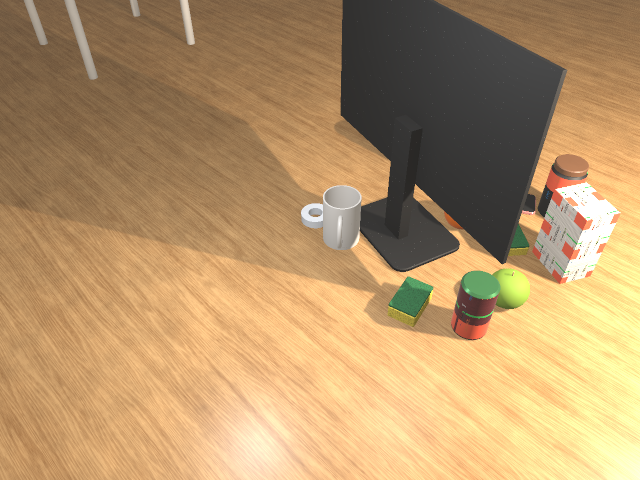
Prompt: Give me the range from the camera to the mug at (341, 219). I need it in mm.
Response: 1091 mm

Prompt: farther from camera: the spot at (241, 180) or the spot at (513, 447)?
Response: the spot at (241, 180)

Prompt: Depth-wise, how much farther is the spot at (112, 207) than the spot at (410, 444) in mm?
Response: 433 mm

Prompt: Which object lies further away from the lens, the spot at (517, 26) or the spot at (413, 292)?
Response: the spot at (517, 26)

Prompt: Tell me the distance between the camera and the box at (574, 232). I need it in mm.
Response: 1014 mm

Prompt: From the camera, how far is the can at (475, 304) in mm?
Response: 922 mm

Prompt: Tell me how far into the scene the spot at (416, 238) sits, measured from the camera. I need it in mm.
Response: 1178 mm

